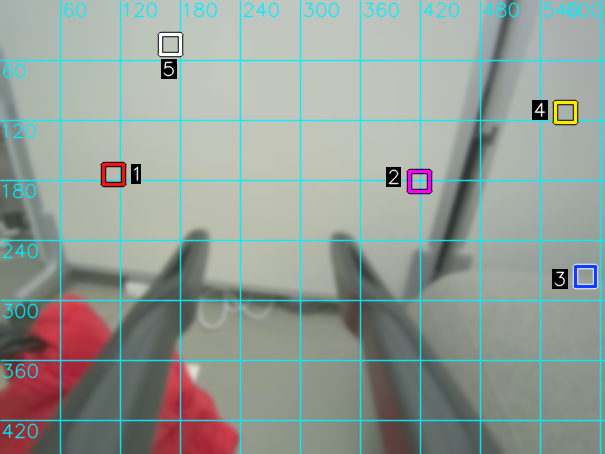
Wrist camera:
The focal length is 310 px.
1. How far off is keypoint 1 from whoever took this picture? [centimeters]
around 69.6 cm
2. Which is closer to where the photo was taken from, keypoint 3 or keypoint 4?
keypoint 4
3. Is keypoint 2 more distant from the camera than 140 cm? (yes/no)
no
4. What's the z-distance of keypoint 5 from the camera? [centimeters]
around 56.9 cm
